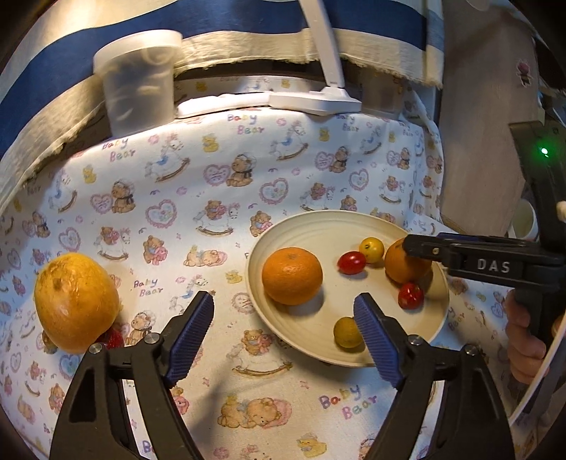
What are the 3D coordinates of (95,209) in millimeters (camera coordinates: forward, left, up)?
(166, 197, 28)

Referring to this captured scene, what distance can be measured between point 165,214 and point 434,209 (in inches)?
17.46

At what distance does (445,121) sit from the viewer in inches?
10.74

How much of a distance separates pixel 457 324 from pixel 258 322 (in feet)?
0.641

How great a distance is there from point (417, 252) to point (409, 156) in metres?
0.228

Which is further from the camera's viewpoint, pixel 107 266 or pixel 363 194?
pixel 363 194

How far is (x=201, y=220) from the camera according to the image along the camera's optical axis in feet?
0.757

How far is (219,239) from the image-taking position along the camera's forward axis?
24.3cm

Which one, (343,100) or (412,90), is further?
(412,90)

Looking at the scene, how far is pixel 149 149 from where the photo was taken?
0.541 feet

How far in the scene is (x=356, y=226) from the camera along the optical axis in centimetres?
25.8

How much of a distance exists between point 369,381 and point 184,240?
0.744 feet

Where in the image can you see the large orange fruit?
(76, 303)

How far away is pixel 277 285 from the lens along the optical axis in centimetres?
15.9

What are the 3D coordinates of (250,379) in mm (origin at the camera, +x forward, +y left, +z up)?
(128, 22, -100)

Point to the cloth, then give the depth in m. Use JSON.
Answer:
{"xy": [213, 177], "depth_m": 0.212}

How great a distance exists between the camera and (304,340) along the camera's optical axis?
0.148 metres

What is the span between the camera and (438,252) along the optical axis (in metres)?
0.130
